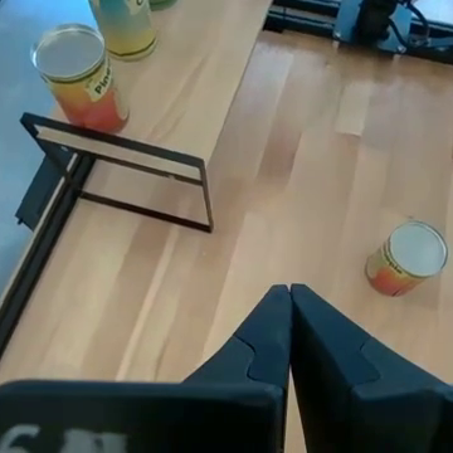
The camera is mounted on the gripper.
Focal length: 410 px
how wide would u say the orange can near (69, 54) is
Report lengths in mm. To fit around the orange can near (69, 54), the fingers should spread 60 millimeters.
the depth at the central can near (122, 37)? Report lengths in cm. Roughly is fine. Relative to the camera, the central can near (122, 37) sits at a depth of 47 centimeters.
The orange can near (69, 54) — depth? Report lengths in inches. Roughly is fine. The orange can near (69, 54) lies at roughly 15 inches from the camera.
